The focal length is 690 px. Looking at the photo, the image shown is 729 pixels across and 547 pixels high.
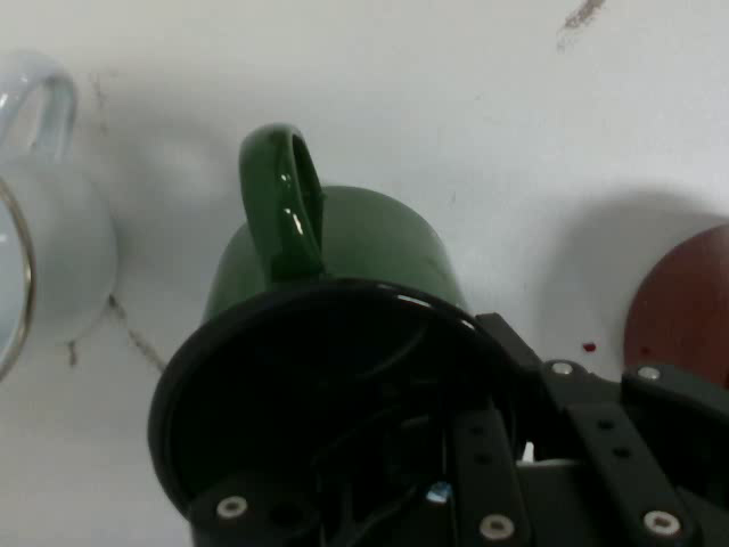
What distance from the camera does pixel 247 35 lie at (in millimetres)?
247

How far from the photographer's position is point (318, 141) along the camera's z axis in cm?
25.1

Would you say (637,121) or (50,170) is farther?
(637,121)

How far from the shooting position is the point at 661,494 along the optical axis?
99 millimetres

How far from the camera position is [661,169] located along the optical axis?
254 millimetres

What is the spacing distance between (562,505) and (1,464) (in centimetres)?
23.1

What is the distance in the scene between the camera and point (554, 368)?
0.152 metres

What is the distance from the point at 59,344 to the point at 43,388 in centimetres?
1.8

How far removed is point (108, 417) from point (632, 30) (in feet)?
0.783

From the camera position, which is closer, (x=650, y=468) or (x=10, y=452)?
(x=650, y=468)

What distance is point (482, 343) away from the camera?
0.497ft

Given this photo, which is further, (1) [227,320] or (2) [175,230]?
(2) [175,230]

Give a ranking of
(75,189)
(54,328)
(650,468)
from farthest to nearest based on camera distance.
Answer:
(75,189)
(54,328)
(650,468)

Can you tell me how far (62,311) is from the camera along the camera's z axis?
20.9 centimetres

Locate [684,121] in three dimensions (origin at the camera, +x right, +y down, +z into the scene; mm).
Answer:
(116, -55, 252)

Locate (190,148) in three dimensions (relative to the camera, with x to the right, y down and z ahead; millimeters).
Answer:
(-63, -45, 250)

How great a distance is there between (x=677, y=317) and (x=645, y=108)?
80 mm

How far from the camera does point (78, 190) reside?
232 mm

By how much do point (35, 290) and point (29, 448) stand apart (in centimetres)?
10.7

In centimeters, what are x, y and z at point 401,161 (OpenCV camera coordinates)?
(1.3, -4.1, 25.2)

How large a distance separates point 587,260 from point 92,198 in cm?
17.9

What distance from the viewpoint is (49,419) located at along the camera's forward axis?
0.260 meters

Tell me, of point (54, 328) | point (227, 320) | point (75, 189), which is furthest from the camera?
point (75, 189)
